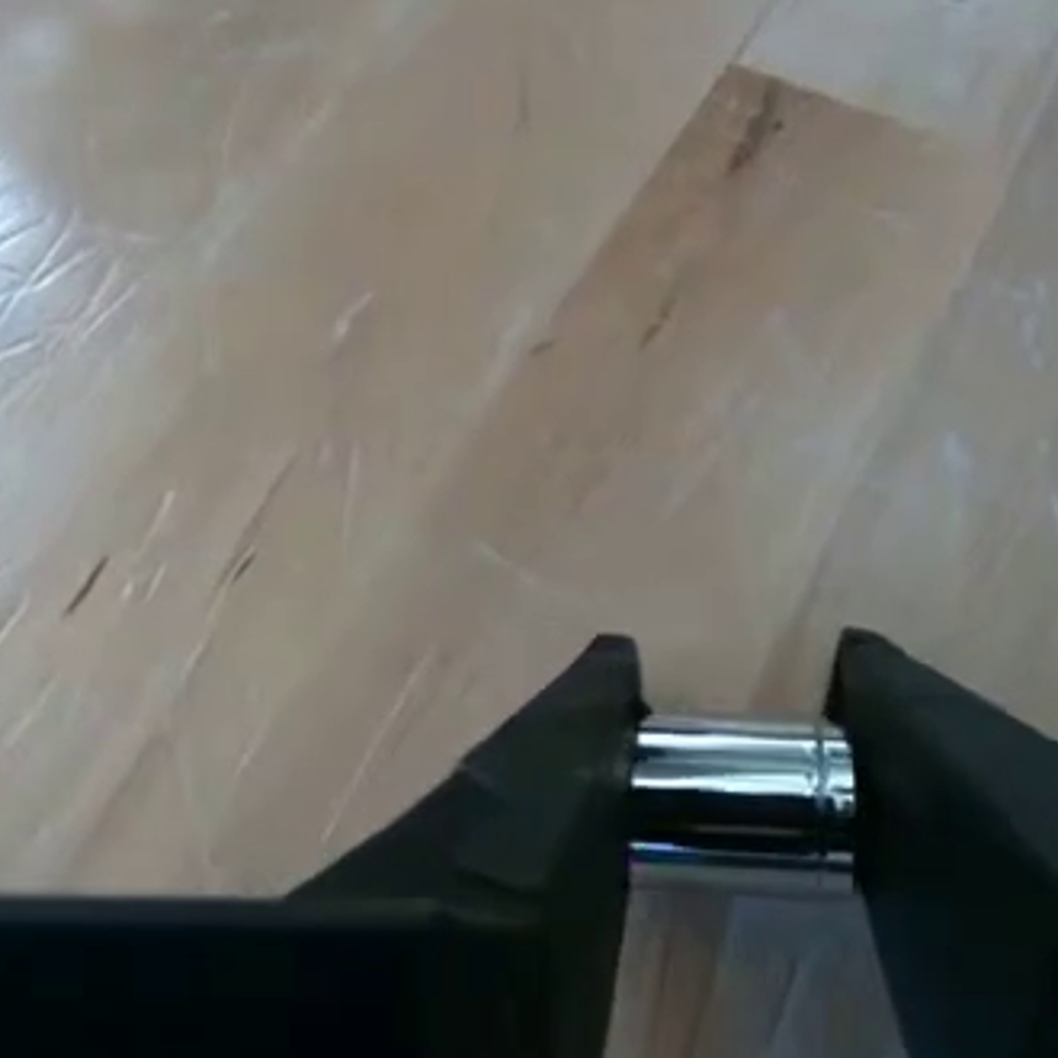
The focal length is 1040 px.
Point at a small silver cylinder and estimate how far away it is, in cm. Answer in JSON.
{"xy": [745, 783], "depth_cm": 8.6}
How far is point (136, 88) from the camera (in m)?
0.13
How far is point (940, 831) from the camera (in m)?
0.08
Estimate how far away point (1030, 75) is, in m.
0.12
